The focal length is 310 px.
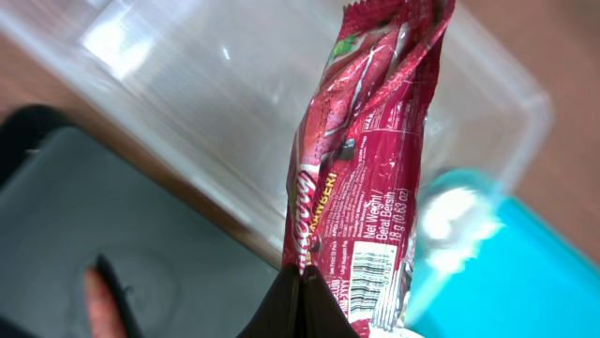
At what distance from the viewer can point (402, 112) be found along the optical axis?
110 millimetres

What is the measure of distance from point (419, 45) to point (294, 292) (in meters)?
0.089

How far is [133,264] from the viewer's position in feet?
0.823

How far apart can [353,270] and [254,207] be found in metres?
0.171

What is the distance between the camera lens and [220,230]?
262 mm

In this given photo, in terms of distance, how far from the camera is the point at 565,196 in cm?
32.4

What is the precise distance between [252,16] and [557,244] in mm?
382

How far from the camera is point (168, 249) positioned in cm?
25.5

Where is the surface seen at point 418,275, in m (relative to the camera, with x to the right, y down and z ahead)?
(0.112, 0.100, 0.288)

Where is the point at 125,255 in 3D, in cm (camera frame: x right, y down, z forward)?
(-14.5, 7.1, 25.0)

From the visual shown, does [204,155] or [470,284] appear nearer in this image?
[204,155]

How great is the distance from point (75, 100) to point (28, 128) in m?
0.039

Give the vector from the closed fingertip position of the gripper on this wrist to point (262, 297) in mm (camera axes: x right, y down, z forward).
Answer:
(-33, 78, 172)

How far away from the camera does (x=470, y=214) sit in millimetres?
254

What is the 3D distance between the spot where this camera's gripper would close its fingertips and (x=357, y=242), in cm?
2.5

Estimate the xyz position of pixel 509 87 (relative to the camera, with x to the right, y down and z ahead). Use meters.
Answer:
(0.218, -0.086, 0.316)

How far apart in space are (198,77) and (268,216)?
0.135 metres

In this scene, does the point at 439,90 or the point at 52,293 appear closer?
the point at 52,293

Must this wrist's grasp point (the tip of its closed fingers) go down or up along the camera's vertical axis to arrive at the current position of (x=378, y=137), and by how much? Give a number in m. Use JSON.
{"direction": "up", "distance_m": 0.045}

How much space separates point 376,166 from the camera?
4.25 inches

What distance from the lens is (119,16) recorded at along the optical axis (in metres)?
0.252

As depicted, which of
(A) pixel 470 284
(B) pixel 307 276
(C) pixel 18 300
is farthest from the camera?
(A) pixel 470 284

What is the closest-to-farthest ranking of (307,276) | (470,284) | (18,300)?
(307,276) → (18,300) → (470,284)

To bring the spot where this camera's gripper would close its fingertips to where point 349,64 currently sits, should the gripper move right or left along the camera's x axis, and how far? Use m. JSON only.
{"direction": "right", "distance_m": 0.018}

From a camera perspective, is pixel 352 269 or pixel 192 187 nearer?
pixel 352 269

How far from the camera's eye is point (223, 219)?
0.862 ft
